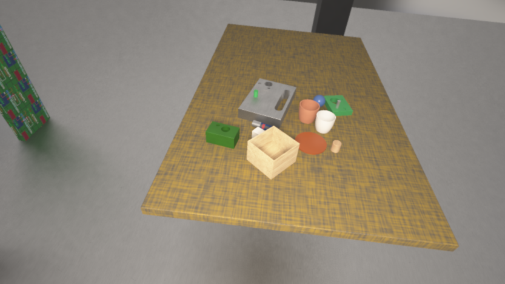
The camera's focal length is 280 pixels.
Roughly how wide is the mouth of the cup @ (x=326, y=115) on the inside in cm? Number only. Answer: 6
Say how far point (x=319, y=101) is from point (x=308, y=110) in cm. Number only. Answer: 11
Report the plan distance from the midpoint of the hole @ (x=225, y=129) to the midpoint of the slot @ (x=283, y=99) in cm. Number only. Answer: 25
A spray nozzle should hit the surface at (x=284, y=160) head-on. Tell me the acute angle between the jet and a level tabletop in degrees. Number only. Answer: 0
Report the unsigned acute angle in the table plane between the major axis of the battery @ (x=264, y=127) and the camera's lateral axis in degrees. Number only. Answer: 23
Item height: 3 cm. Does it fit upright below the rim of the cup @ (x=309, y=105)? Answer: Yes
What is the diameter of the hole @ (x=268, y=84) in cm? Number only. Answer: 3
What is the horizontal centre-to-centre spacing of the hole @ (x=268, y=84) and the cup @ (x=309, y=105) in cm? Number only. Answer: 19
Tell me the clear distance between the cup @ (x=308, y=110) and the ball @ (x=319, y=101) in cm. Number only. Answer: 4
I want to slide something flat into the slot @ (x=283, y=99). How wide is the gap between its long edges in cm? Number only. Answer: 3
